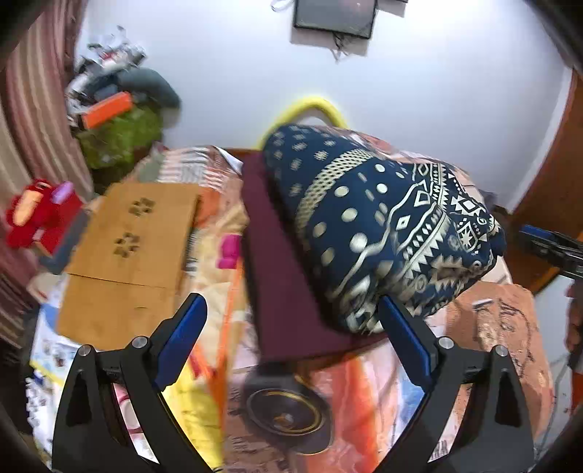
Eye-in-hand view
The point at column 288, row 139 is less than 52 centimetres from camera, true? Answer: Yes
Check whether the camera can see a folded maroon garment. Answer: Yes
